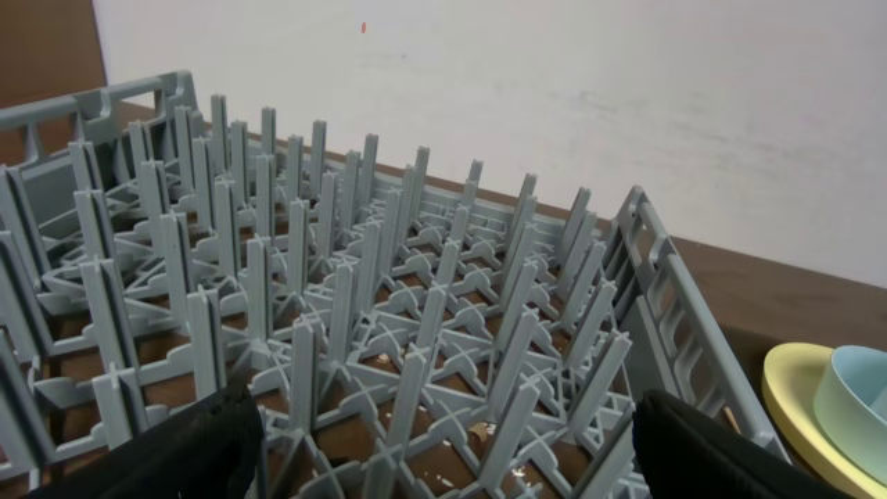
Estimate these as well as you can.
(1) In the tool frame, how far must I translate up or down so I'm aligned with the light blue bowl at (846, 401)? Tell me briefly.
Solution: You'd move 164 millimeters down.
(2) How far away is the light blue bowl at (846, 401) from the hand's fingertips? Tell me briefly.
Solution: My estimate: 368 millimeters.
